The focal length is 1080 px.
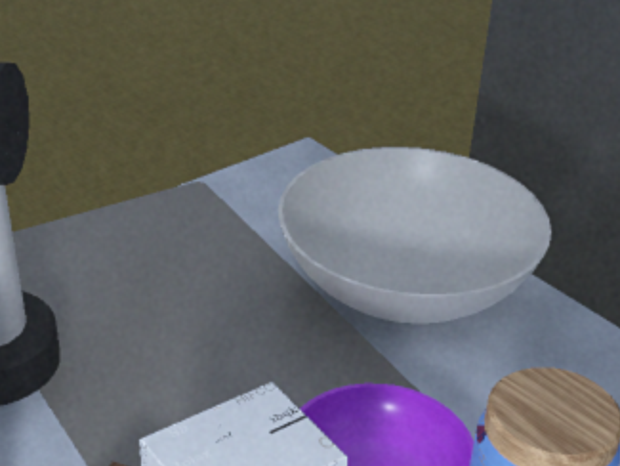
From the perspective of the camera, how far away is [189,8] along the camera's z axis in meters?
2.791

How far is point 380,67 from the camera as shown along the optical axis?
2553 millimetres

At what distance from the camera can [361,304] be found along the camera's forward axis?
2.338ft

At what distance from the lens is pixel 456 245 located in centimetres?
82.7

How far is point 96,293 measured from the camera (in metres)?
0.773

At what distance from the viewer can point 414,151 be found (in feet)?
2.768

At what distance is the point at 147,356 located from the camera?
0.718 metres

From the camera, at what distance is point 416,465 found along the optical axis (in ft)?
2.091
